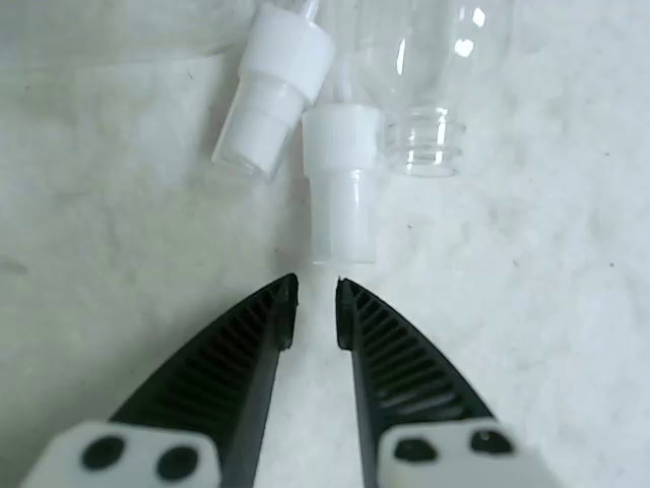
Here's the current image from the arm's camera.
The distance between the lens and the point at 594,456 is 153 millimeters.
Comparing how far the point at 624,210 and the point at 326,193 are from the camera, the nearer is the point at 326,193.
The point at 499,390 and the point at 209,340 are 96 millimeters apart.
